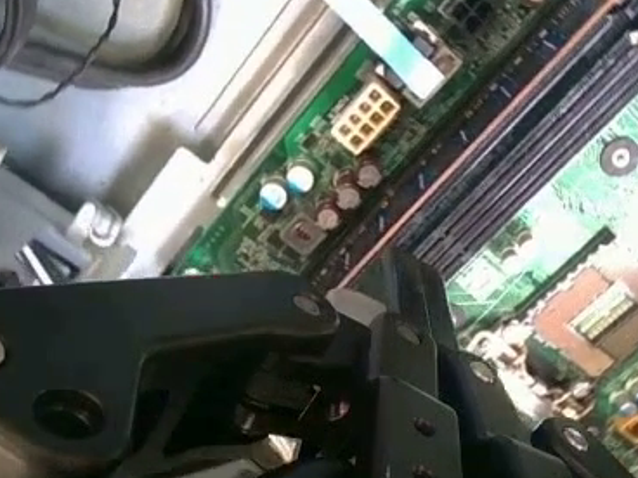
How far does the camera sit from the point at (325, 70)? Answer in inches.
Around 8.2 inches
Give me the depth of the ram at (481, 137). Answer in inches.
Around 6.6 inches
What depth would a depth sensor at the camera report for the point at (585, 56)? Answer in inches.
Around 7.4 inches
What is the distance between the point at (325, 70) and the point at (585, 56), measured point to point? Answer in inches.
Around 2.9 inches
